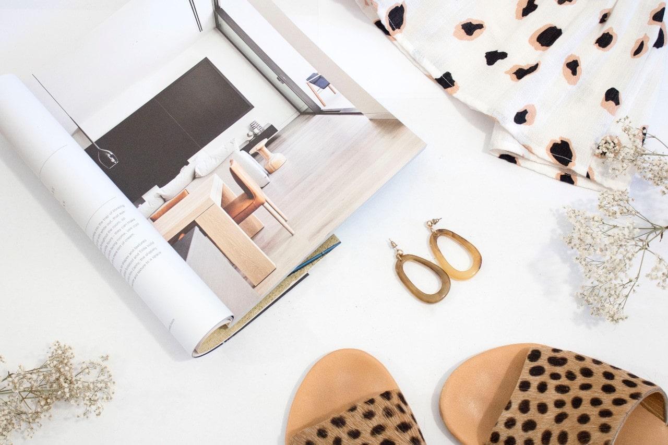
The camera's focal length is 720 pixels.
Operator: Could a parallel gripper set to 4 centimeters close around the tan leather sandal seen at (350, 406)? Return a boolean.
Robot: false
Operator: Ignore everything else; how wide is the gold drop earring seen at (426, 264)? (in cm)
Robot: 2.8
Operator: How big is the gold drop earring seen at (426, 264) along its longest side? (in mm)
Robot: 61
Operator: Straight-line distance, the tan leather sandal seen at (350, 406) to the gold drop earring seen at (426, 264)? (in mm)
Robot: 125
